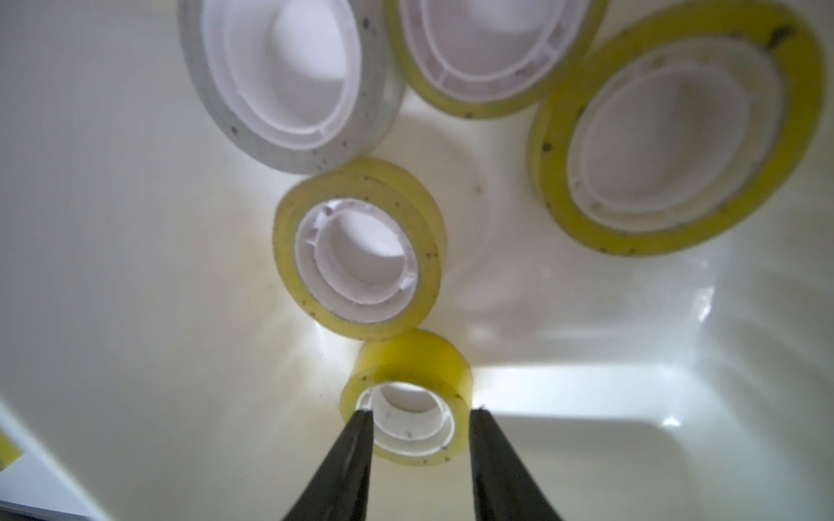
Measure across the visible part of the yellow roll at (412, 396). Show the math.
Physical size ~ 4.2 cm
Edges: (343, 391), (471, 402)
Size in the image = sqrt((471 - 343)**2 + (402 - 391)**2) = 128 px
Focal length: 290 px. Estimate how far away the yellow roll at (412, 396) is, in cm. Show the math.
Depth = focal length * physical size / size in the image = 290 * 4.2 / 128 = 9.5 cm
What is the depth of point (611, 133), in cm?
7.4
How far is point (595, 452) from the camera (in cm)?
10.7
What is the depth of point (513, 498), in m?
0.061
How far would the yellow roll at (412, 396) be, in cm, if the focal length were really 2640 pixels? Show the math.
Depth = focal length * physical size / size in the image = 2640 * 4.2 / 128 = 86.6 cm
